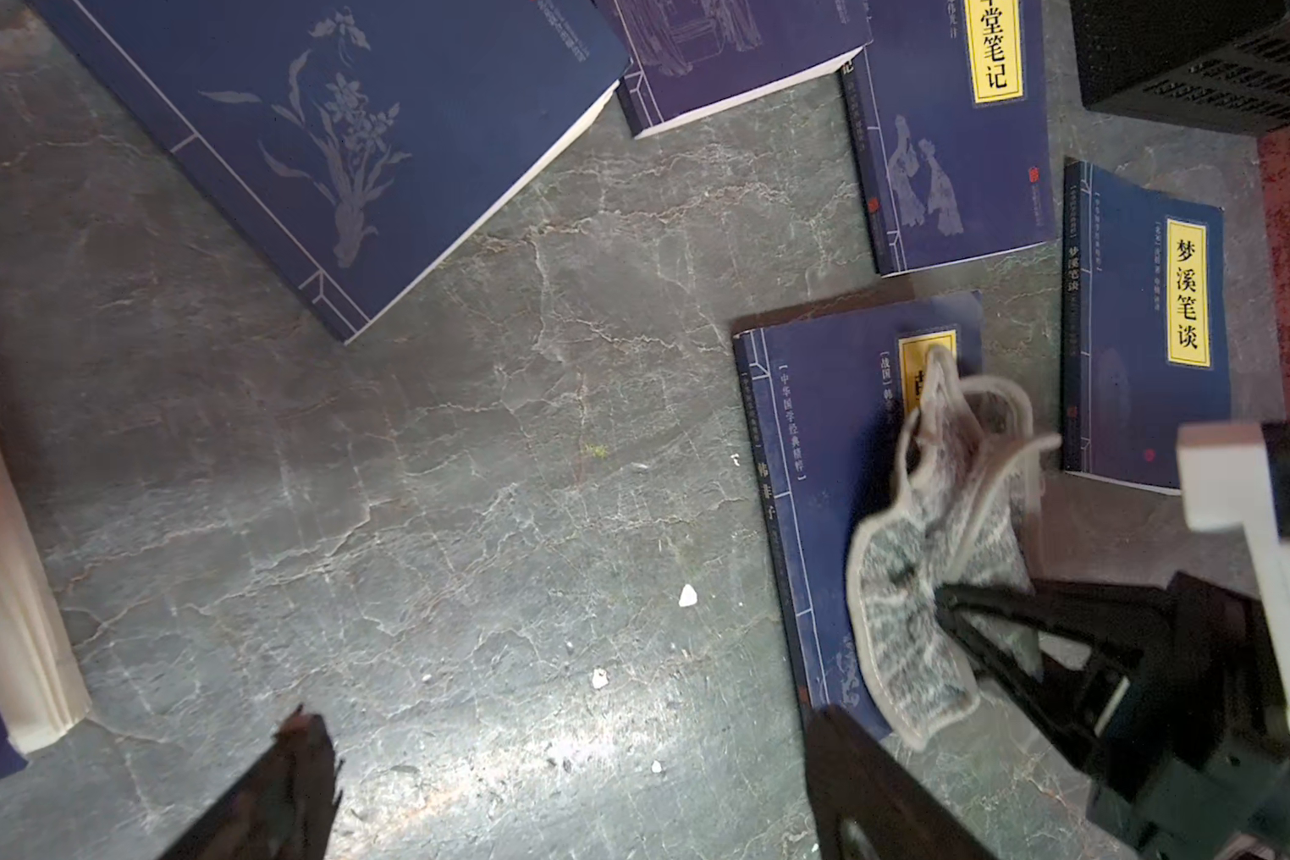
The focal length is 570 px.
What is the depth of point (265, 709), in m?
0.178
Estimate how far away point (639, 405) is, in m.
0.236
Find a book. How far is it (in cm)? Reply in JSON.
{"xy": [366, 68], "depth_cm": 18.4}
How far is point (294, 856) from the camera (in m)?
0.082
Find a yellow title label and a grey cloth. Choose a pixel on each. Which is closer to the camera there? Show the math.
Yellow title label: at (1183, 237), depth ≈ 38.8 cm
Grey cloth: at (963, 509), depth ≈ 25.1 cm
Depths: 25.1 < 38.8
Closer: grey cloth
